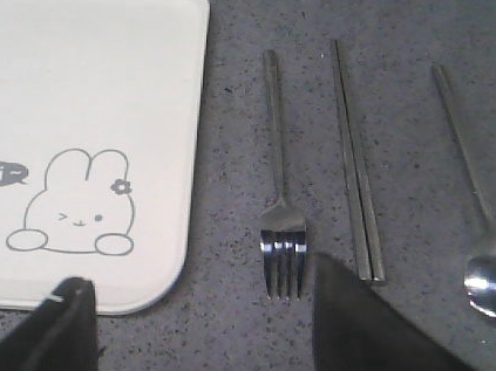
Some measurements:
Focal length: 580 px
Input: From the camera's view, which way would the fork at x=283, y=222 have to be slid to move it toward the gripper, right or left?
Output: left
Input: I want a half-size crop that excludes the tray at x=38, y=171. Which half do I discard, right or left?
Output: left
